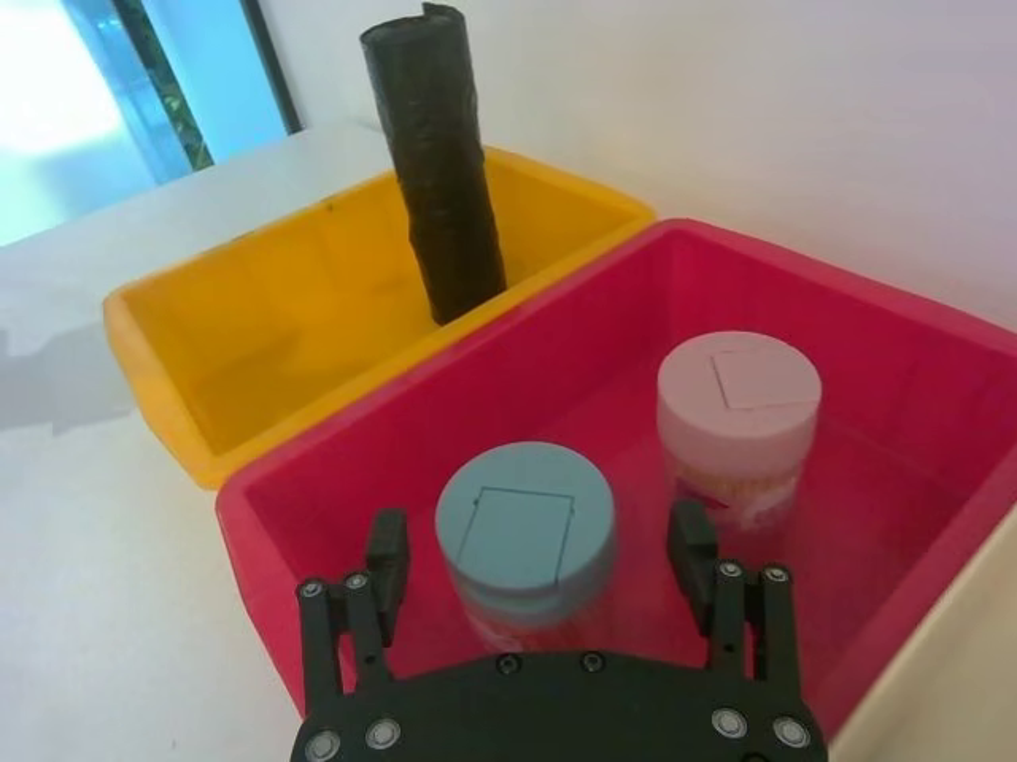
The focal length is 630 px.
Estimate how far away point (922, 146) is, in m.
0.268
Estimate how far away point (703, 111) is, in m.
0.340
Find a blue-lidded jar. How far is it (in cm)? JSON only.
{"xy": [525, 526], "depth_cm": 16.7}
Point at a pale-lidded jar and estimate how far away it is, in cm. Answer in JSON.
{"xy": [739, 396], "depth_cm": 19.3}
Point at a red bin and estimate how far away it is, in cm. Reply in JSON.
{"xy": [889, 383], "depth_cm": 24.5}
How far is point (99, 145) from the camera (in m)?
1.679
